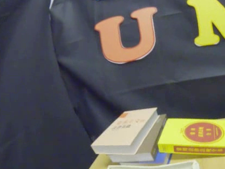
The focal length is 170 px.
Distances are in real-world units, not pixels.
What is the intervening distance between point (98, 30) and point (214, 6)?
0.63 m

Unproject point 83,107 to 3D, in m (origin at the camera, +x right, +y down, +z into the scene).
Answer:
(-0.189, 0.145, 1.089)

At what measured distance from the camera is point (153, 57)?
2.779ft

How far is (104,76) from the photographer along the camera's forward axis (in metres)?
0.99

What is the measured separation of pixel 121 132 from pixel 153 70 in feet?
1.37

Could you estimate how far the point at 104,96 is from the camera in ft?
3.27

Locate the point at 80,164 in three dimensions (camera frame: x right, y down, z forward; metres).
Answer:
(-0.247, 0.509, 0.965)

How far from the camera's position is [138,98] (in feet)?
3.00

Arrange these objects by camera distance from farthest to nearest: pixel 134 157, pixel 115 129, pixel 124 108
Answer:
pixel 124 108 > pixel 115 129 > pixel 134 157

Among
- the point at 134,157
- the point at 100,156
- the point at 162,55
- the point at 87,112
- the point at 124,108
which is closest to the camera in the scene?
the point at 134,157

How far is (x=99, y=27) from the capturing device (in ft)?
3.23

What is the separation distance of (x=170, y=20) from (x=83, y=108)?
29.17 inches

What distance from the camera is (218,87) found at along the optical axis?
2.331 ft

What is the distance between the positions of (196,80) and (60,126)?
81.6 centimetres

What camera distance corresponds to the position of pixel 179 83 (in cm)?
80.1

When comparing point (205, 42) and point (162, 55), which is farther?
point (162, 55)

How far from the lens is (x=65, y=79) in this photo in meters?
1.10

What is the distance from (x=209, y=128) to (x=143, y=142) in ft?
0.75

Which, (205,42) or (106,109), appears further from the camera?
(106,109)

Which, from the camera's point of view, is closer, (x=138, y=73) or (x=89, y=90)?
(x=138, y=73)

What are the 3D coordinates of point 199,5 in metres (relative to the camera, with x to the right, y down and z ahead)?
(0.339, -0.465, 0.702)

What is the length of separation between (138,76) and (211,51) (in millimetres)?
383

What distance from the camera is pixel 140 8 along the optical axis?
85.4cm
